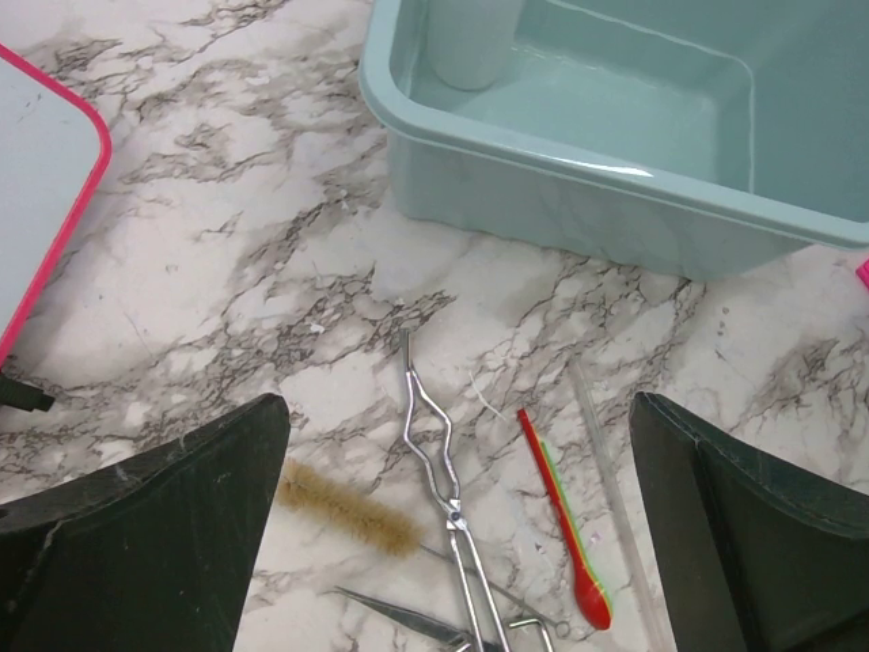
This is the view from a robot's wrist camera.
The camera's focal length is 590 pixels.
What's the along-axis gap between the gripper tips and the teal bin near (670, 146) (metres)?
roughly 0.330 m
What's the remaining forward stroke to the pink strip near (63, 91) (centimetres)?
roughly 22.1 cm
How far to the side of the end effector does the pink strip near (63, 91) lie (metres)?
left 0.221 m
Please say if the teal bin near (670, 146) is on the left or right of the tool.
right
